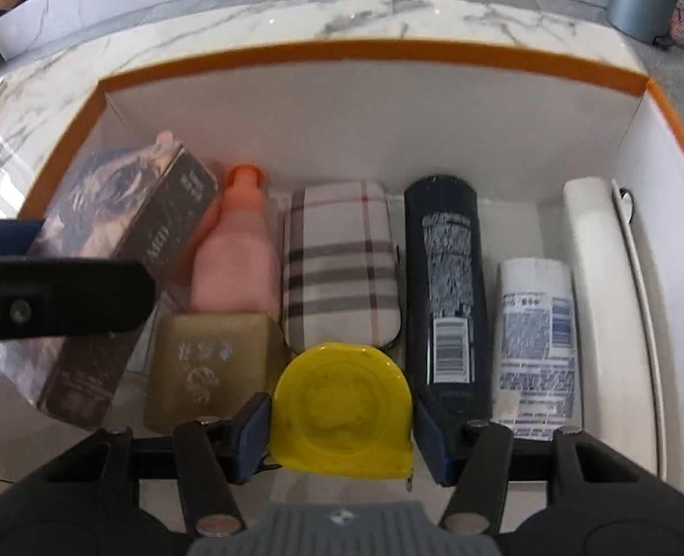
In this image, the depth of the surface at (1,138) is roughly 0.42 metres.
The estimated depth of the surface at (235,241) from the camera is 0.21 metres.
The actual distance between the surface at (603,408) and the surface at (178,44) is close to 0.54 metres.
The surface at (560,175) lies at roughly 0.22 metres from the camera.
